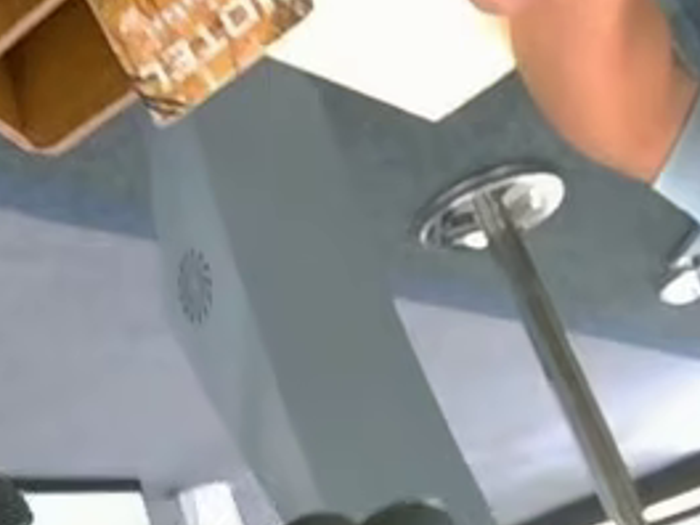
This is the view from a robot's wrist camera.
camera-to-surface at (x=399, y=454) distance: 122.0 cm
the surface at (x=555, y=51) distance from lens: 52.7 cm
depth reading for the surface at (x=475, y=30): 58.8 cm
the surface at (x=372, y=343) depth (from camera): 129.2 cm
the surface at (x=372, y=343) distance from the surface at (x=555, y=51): 79.0 cm
